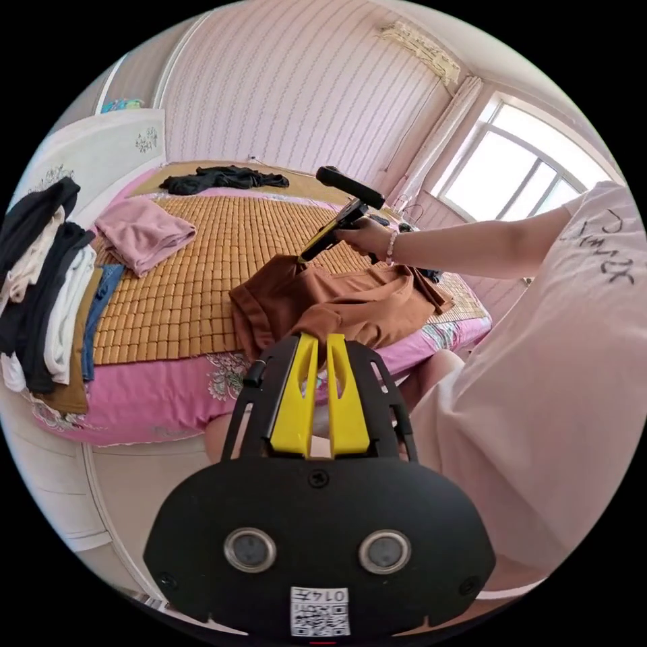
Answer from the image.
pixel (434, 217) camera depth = 168.7 cm
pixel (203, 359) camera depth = 29.6 cm
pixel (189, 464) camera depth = 48.4 cm
